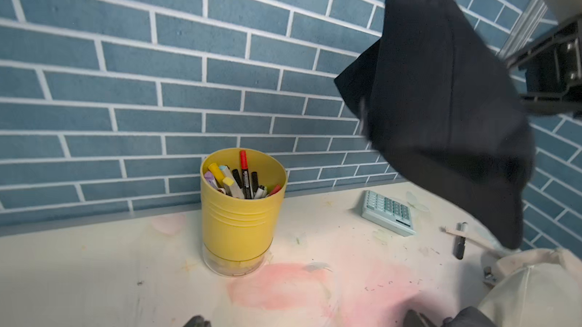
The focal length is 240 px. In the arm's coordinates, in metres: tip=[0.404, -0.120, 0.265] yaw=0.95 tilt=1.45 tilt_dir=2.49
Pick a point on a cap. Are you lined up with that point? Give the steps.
Cap: pixel (444, 96)
Where the gripper would land if lowered straight down: below the image
Offset right in the image: about 0.054 m
Offset up in the image: about 0.077 m
Image right, in the arm's axes = (cos(yaw), sin(yaw)) = (cos(0.95), sin(0.95)) = (0.582, 0.813)
Image up, in the arm's axes = (-sin(yaw), cos(yaw)) = (-0.813, 0.582)
Move = offset right * image right + offset up * image up = 0.054 * (0.582, 0.813) + 0.077 * (-0.813, 0.582) = (-0.031, 0.089) m
Goal = tip + move = (0.404, -0.120) + (-0.031, 0.089) = (0.373, -0.031) m
Length of the move = sqrt((-0.031)^2 + 0.089^2) = 0.094 m
Lined up (within 0.02 m)? 0.094 >= 0.02, so no
